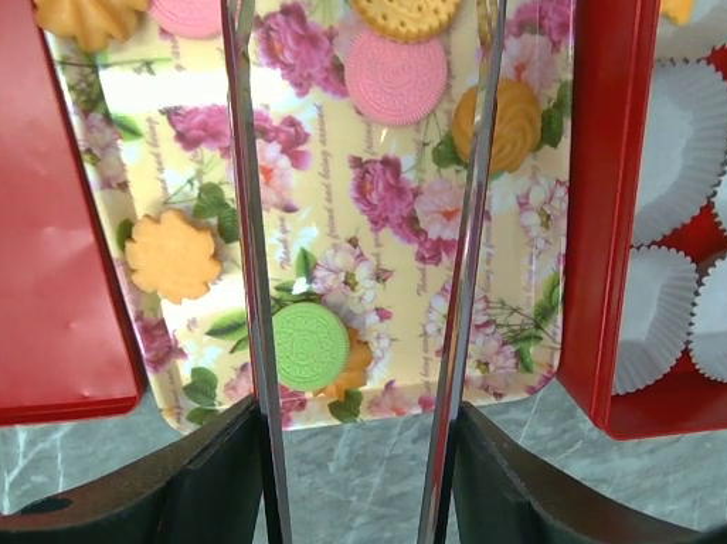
Operator: Should I advise someone starting from the orange cookie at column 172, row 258 to search to the left in the image for the red lid?
A: no
B: yes
Robot: B
Operator: If my eyes are on the orange cookie and I'm where the camera is, should I glance right or left to spot the red lid?
A: right
B: left
Robot: B
